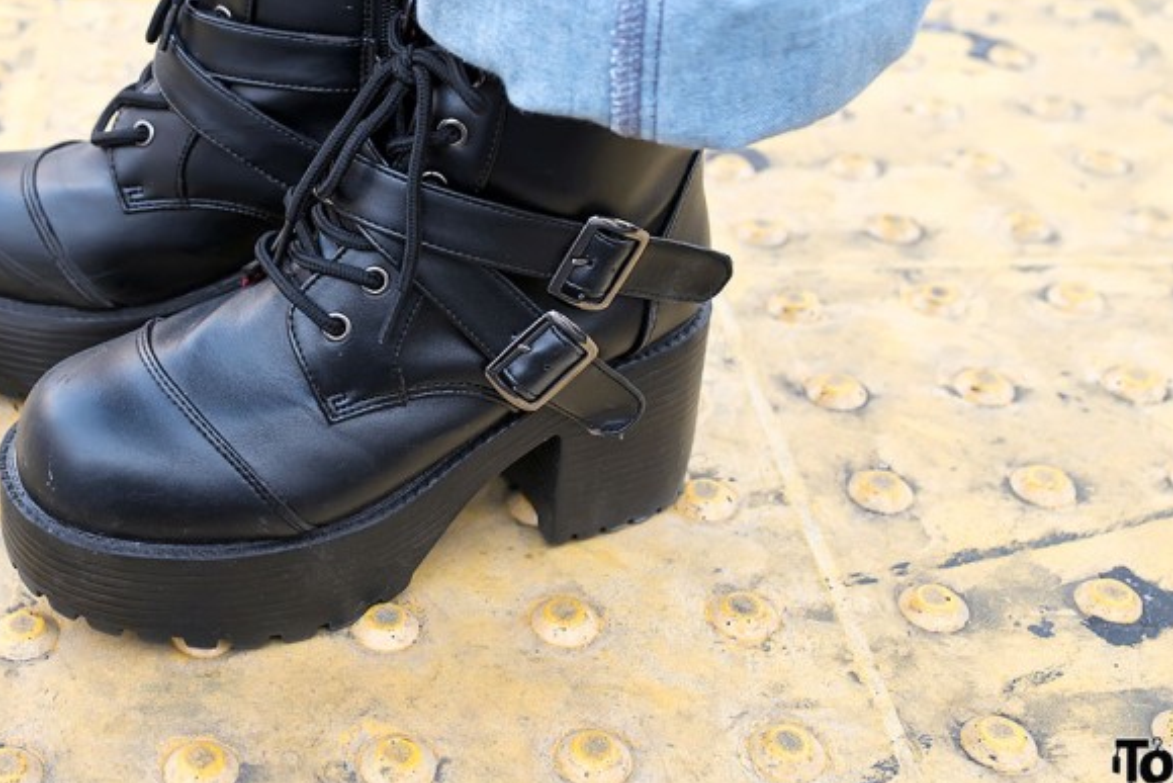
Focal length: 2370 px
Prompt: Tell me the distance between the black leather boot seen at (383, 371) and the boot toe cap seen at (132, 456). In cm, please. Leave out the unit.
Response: 9.1

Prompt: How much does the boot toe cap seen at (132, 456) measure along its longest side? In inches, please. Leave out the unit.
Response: 3.9

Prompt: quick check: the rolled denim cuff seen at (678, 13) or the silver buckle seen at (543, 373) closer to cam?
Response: rolled denim cuff

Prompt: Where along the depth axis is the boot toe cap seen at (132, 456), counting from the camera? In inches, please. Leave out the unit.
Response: 32.0

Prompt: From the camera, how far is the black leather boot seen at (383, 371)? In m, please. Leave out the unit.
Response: 0.815

